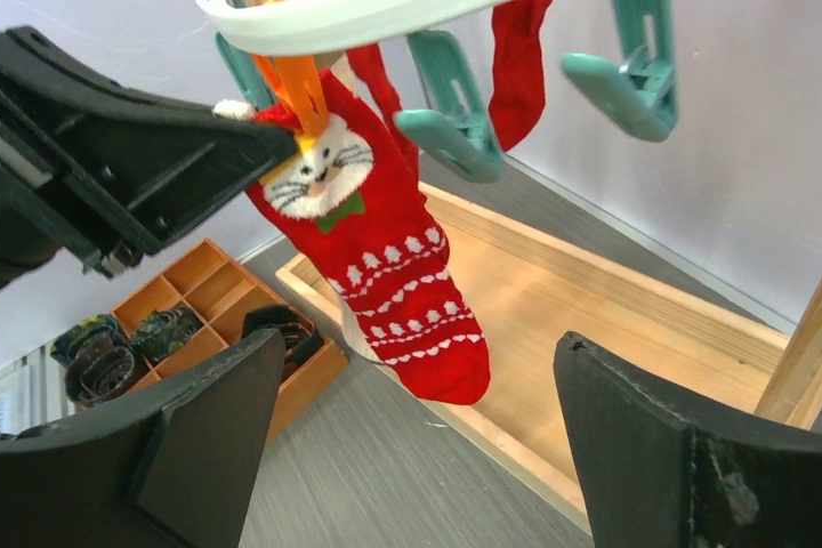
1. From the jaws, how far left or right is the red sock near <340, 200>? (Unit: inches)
1.6 inches left
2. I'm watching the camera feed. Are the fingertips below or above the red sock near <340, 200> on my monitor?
below
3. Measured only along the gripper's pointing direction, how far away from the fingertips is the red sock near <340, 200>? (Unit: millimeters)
120 millimeters
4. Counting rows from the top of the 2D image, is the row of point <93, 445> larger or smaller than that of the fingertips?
larger
